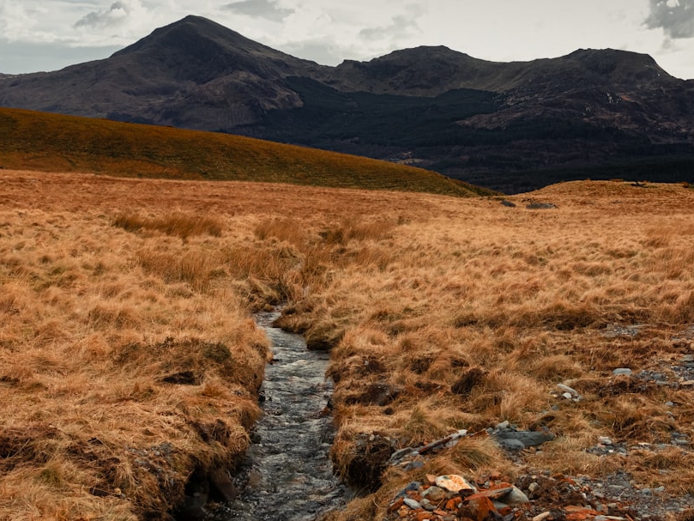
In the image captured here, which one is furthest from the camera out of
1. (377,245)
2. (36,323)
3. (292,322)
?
(377,245)

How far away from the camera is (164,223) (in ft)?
89.9

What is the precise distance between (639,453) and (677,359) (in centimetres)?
391

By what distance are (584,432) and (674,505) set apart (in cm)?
193

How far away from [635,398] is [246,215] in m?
28.6

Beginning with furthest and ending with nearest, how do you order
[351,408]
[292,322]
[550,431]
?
1. [292,322]
2. [351,408]
3. [550,431]

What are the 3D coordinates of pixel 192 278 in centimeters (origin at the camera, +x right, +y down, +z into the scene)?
(-522, 61, 1877)

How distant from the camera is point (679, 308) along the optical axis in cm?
1301

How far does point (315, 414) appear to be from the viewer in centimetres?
1055

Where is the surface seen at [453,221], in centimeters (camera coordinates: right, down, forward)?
(778, -283, 4083)

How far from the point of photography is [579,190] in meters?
72.7

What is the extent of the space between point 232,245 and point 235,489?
17953mm

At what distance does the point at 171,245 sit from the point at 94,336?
476 inches

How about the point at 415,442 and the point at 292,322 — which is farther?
the point at 292,322

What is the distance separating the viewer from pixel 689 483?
6.15m

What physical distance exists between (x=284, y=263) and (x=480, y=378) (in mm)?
15319

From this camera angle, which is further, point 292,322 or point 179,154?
point 179,154

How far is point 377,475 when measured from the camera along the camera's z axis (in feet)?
25.7

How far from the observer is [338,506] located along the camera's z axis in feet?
24.9

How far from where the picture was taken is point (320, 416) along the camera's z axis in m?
10.4

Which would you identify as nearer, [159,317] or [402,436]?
[402,436]

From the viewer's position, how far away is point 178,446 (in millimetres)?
7830

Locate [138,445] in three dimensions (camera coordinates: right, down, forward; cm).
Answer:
(-285, 252, 758)
